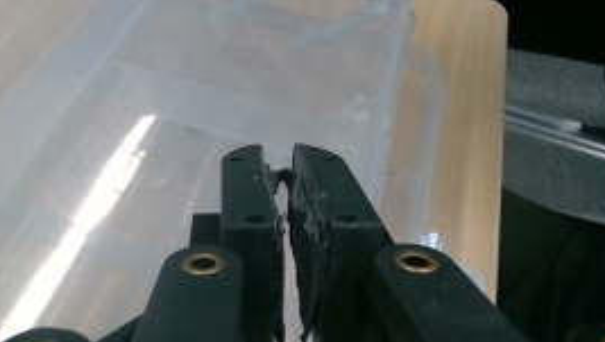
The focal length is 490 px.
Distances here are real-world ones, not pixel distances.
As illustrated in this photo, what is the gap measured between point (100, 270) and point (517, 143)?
3.872 ft

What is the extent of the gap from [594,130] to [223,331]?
1.442 m

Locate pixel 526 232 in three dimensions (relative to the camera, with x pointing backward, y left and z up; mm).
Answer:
(-455, -194, -55)

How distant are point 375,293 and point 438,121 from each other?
356 mm

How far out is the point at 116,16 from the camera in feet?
1.465

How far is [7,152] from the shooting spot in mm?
340

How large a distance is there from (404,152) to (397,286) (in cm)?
33.4

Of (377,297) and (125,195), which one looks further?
(125,195)

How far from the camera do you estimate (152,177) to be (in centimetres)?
34.8

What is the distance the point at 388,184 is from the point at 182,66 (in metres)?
0.200

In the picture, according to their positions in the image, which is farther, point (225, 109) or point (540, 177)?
point (540, 177)

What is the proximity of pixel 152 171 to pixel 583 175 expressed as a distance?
1173 mm

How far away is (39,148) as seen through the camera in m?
0.347

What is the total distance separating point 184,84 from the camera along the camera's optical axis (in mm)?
408

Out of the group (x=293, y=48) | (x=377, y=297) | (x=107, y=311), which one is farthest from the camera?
(x=293, y=48)

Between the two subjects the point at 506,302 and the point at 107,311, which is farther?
the point at 506,302

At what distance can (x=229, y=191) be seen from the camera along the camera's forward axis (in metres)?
0.098

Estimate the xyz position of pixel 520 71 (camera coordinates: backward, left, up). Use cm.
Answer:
(-141.2, -57.5, 26.5)

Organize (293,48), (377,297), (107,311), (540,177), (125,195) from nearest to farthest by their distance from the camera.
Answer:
(377,297) → (107,311) → (125,195) → (293,48) → (540,177)

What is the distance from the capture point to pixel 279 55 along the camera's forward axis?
446 millimetres

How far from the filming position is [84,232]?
1.030 ft

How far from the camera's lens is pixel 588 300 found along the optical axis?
0.356 m

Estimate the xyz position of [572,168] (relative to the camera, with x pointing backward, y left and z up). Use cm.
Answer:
(-125.0, -63.2, 0.3)
